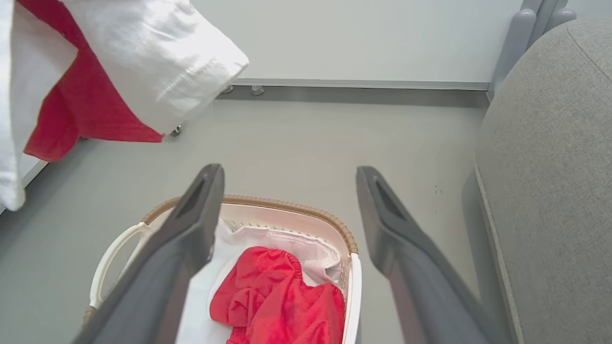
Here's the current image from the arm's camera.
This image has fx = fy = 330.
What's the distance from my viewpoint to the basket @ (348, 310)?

341 millimeters.

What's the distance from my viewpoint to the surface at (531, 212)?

349 millimeters.

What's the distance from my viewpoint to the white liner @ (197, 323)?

434 millimeters.

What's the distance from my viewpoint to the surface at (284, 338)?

347 millimeters.

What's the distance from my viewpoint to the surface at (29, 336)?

491 millimeters.

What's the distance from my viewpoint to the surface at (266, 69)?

767 millimeters.

